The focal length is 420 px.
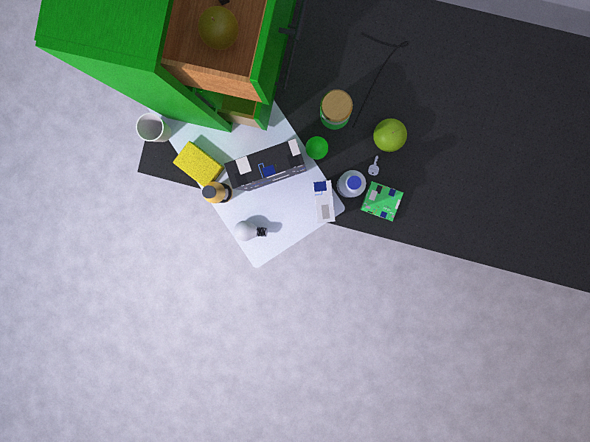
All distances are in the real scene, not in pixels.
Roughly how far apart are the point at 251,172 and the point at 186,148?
269mm

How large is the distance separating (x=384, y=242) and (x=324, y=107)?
1.01 m

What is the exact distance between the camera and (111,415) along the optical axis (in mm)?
1947

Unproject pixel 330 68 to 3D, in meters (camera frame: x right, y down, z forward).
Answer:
(0.089, -0.387, 1.053)

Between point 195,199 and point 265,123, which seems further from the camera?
point 195,199

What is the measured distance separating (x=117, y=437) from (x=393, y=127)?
74.69 inches

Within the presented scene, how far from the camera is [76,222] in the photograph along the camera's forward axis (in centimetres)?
191.2

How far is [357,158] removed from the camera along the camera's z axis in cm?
106.0

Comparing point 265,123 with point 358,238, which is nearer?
point 265,123

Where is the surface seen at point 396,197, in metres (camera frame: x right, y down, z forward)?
(0.252, -0.059, 1.034)

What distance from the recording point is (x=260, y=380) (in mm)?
1898

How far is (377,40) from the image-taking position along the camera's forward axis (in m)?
1.04

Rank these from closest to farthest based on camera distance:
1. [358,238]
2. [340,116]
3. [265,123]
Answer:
[340,116] → [265,123] → [358,238]

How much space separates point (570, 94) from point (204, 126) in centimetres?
91.2

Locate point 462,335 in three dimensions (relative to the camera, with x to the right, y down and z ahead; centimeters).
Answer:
(73.6, 50.6, 183.7)

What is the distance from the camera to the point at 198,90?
75.1 cm

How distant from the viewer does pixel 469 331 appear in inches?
72.20

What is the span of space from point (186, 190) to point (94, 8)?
132.9cm

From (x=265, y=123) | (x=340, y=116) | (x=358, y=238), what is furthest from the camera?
(x=358, y=238)

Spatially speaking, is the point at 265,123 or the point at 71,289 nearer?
the point at 265,123

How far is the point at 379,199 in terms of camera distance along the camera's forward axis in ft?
3.40

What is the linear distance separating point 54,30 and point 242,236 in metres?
0.59

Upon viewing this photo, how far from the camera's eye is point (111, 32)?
1.877ft
